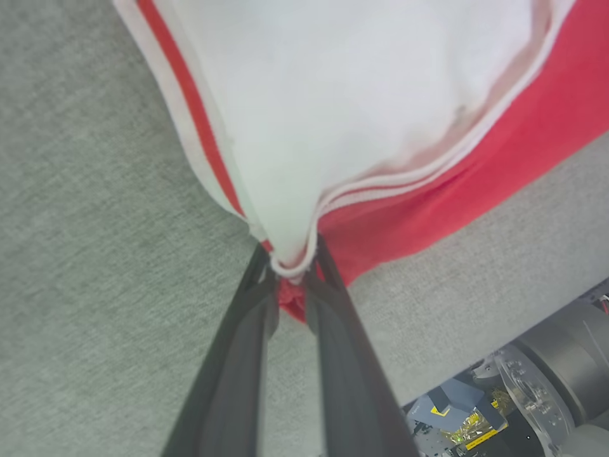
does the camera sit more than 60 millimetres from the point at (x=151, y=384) yes
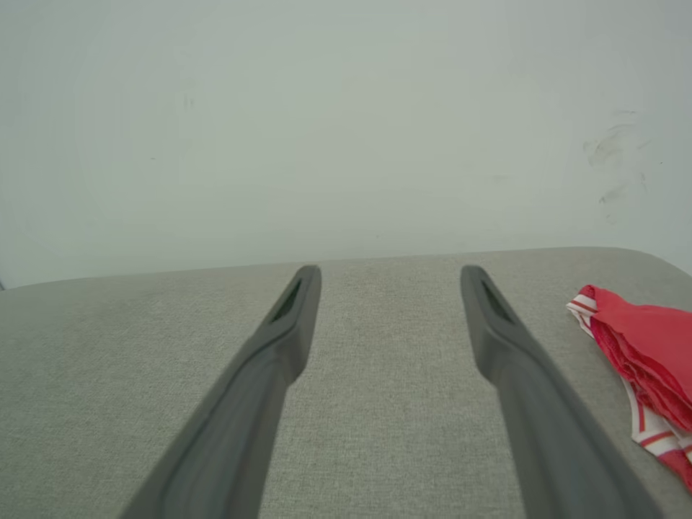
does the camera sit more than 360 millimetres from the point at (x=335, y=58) yes
